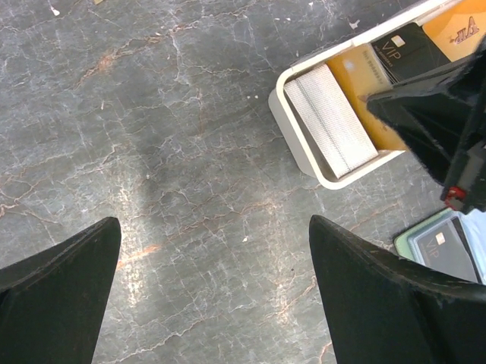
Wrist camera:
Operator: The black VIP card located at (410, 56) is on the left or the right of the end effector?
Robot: right
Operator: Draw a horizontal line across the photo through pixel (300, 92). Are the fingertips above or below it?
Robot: below
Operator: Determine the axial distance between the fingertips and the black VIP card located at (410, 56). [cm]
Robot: 19.4
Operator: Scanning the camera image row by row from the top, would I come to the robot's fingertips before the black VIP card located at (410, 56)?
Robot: no
